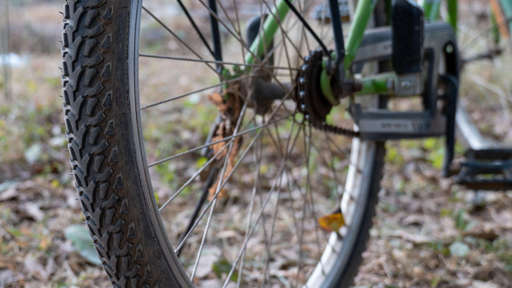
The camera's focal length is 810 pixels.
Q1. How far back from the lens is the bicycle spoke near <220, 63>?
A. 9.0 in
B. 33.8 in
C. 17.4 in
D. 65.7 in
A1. B

